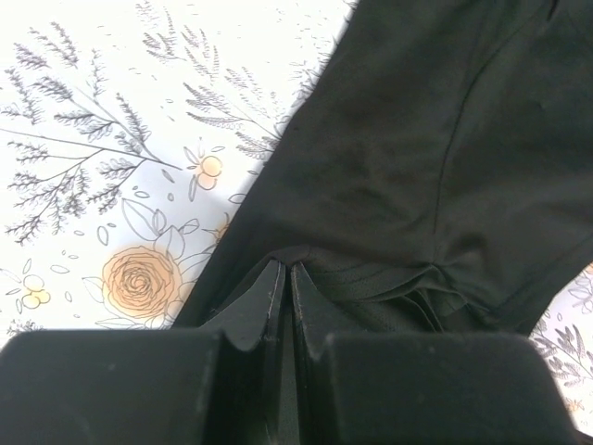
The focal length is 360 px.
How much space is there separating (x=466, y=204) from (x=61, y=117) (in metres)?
0.218

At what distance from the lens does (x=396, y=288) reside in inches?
8.16

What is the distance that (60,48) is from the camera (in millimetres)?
166

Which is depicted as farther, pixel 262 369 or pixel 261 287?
pixel 261 287

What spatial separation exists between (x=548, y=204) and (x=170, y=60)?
0.227 m

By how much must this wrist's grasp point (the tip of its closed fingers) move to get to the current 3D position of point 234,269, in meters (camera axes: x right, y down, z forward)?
(-0.028, 0.005, 0.046)

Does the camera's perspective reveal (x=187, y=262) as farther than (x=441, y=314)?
No

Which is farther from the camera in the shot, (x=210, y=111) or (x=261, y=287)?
(x=210, y=111)

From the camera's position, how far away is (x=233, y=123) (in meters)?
0.185

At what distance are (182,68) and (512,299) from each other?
0.230m

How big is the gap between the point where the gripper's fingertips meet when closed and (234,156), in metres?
0.071

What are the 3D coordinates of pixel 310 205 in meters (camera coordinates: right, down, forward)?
(0.011, -0.011, 0.193)

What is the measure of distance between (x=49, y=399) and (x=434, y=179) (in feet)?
0.675

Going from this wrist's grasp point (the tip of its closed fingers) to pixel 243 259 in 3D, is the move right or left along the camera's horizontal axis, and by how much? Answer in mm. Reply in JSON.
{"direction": "left", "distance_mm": 23}

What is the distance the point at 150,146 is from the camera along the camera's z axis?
18.0 cm

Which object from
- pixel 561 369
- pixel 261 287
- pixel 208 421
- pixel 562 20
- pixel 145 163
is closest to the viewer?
pixel 208 421

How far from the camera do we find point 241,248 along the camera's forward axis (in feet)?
0.635

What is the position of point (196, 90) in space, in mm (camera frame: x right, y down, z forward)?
(-46, -67, 179)

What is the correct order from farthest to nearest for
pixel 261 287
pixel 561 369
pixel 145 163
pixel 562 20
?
pixel 561 369 > pixel 562 20 > pixel 145 163 > pixel 261 287

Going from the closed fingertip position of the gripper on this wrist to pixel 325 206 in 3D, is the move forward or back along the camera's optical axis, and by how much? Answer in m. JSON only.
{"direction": "forward", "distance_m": 0.046}

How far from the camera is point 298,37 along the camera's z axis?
0.602 feet

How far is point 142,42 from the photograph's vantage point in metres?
0.172

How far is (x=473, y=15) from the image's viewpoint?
19.4 cm

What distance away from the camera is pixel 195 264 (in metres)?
0.194

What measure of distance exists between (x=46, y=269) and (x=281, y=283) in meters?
0.136

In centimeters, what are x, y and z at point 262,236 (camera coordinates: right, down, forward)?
(-1.4, 0.6, 19.3)

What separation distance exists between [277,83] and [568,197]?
18.6 centimetres
